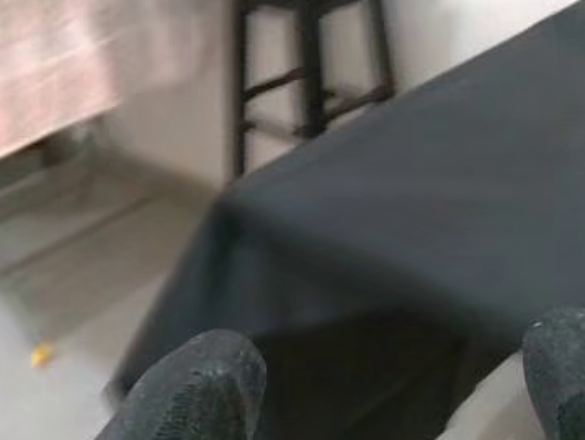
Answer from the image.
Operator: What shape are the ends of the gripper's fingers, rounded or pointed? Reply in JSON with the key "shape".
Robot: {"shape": "rounded"}
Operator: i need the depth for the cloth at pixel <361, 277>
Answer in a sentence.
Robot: The camera depth at the cloth at pixel <361, 277> is 295 mm.
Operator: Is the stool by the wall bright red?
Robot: No, the stool by the wall is dark, close to black.
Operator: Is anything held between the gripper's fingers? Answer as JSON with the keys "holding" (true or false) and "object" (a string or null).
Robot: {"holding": false, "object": null}
